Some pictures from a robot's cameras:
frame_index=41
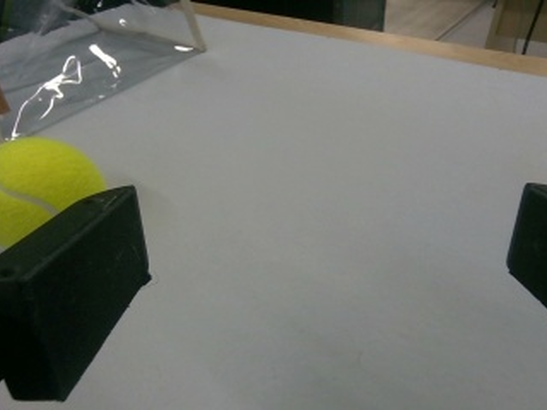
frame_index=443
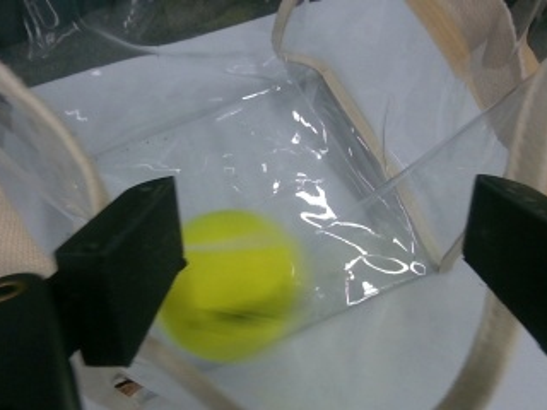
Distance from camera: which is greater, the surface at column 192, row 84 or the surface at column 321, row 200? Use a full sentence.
Depth comparison of the surface at column 192, row 84 and the surface at column 321, row 200: the farther is the surface at column 192, row 84.
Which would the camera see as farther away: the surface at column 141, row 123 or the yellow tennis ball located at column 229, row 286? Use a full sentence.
In this photo, of the surface at column 141, row 123 and the yellow tennis ball located at column 229, row 286, the more distant one is the surface at column 141, row 123.
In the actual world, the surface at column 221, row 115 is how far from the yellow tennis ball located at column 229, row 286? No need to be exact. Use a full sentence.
The direct distance between the surface at column 221, row 115 and the yellow tennis ball located at column 229, row 286 works out to 15 cm.
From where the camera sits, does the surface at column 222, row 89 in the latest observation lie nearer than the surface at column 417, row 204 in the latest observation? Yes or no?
No.
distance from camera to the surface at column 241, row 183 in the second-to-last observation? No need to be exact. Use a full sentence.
In camera coordinates, the surface at column 241, row 183 in the second-to-last observation has a depth of 27 cm.
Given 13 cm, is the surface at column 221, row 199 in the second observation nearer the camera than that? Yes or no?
No.
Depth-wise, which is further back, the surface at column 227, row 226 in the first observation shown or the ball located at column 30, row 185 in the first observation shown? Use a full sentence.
Given the surface at column 227, row 226 in the first observation shown and the ball located at column 30, row 185 in the first observation shown, the farther one from the lens is the surface at column 227, row 226 in the first observation shown.
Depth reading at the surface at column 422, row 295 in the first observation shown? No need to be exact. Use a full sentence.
The distance from the camera to the surface at column 422, row 295 in the first observation shown comes out to 19 cm.
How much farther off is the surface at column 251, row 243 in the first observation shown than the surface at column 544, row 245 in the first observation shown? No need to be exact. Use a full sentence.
How much farther the surface at column 251, row 243 in the first observation shown is than the surface at column 544, row 245 in the first observation shown from the camera: 15 cm.
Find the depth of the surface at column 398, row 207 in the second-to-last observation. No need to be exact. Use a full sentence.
The distance from the camera to the surface at column 398, row 207 in the second-to-last observation is 23 cm.
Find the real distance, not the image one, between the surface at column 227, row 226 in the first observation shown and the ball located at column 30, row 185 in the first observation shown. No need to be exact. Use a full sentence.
From the surface at column 227, row 226 in the first observation shown to the ball located at column 30, row 185 in the first observation shown it is 11 cm.
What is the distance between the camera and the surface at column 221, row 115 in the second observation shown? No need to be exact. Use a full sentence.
The surface at column 221, row 115 in the second observation shown is at a depth of 34 cm.
